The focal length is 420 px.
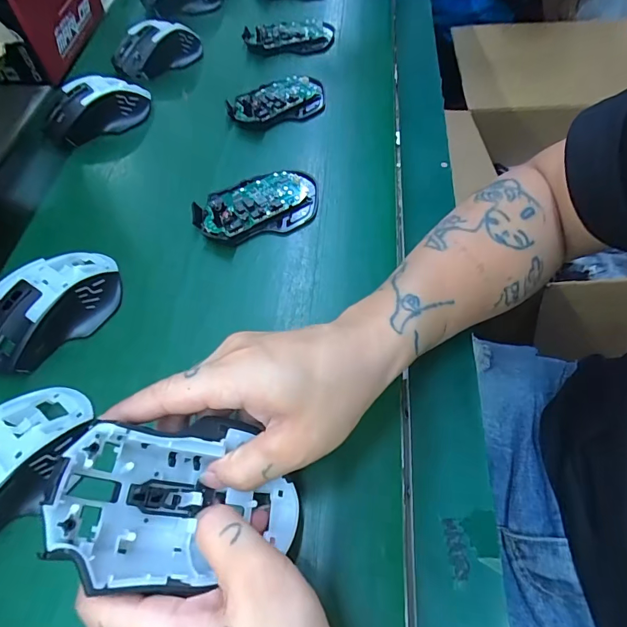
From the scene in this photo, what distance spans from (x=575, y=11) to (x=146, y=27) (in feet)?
4.282

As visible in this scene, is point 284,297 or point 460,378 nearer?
point 460,378

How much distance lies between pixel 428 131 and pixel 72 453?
1.365ft

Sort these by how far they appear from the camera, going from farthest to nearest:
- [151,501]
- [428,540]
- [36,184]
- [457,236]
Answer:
[36,184], [457,236], [428,540], [151,501]

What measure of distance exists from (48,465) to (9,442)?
0.026 meters

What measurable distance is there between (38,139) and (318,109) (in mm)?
299

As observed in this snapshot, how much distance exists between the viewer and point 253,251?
0.359 m

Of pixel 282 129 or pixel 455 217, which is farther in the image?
pixel 282 129

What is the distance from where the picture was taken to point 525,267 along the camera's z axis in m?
0.285

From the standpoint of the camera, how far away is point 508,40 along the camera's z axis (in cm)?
78.3

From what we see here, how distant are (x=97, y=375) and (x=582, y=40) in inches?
39.81

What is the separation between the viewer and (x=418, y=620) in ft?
0.757

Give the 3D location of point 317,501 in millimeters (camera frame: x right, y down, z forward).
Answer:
(3, 115, 253)

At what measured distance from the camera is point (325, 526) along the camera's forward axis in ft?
0.811

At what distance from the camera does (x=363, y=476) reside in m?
0.260

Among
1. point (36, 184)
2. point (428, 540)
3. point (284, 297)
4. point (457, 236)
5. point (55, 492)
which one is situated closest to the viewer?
point (55, 492)

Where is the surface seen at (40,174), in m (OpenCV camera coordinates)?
(-0.300, -0.152, 0.457)

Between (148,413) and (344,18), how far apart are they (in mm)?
618

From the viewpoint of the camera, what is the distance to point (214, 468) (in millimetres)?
216

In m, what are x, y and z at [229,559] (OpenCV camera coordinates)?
(-0.035, 0.102, 0.171)

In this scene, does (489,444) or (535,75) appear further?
(535,75)

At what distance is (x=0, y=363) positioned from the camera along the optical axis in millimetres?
287

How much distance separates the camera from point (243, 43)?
1.699 feet
